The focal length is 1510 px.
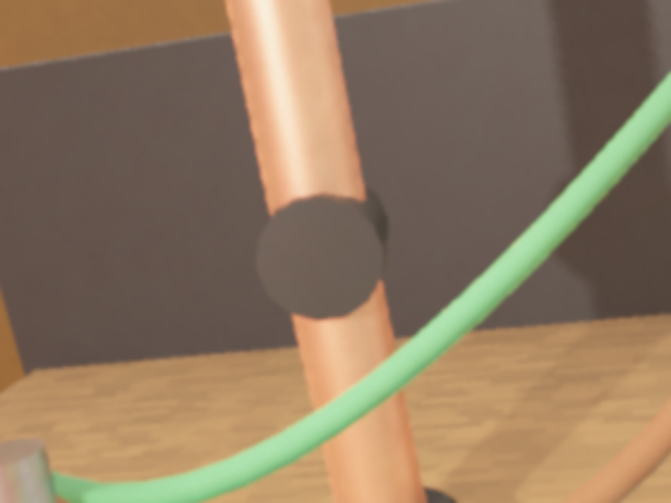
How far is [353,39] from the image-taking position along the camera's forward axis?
1.22 meters

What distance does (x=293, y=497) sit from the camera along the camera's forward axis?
0.98 meters

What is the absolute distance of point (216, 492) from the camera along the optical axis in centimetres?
44.7

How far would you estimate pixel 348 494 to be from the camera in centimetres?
80.7
